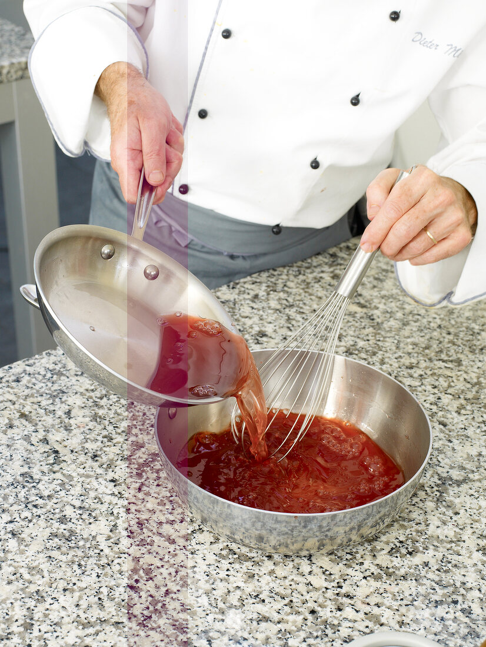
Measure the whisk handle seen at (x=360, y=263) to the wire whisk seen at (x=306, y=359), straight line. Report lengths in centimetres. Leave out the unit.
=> 10.6
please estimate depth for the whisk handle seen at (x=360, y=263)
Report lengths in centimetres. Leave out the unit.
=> 83.3
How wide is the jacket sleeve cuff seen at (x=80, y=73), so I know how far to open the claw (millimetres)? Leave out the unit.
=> 151
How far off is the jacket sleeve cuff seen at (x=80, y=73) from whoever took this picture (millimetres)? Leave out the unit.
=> 988
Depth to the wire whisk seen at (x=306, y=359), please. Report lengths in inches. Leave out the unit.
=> 34.9
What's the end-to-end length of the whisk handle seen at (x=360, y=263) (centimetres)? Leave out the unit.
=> 12.4
